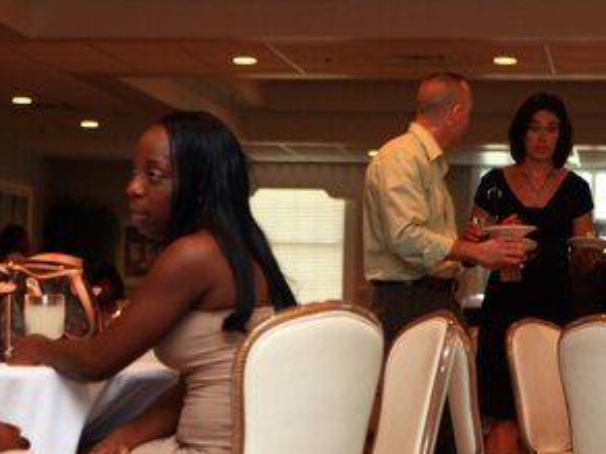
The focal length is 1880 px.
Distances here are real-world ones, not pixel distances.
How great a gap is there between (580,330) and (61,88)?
39.1 feet

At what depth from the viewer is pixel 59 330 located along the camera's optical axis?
4.14 meters

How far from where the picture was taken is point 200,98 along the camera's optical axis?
1850 centimetres

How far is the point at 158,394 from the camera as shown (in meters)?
4.19

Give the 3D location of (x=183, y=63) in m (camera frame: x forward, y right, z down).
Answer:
(14.73, -0.93, -1.28)

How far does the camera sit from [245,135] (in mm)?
20544

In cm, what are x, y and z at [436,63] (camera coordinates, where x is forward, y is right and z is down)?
(1454, 103, -126)

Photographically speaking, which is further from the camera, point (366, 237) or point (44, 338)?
point (366, 237)

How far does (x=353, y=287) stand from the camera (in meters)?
23.6

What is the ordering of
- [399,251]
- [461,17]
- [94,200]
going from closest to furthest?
[399,251] → [461,17] → [94,200]

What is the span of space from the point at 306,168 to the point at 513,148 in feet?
55.2

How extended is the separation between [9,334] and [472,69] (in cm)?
1110

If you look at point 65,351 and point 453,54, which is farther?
point 453,54

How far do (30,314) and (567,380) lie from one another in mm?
1779

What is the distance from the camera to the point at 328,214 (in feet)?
80.4

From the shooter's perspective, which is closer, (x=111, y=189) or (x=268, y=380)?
(x=268, y=380)

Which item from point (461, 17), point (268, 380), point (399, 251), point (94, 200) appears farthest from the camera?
point (94, 200)

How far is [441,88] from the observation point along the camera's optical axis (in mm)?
6431

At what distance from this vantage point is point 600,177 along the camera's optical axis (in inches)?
930

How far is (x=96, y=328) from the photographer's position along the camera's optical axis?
4.27 m

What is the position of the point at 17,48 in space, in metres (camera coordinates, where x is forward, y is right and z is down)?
(14.09, -2.13, -1.33)

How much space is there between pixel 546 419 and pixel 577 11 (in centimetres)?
683

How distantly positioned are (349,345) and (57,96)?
14085mm
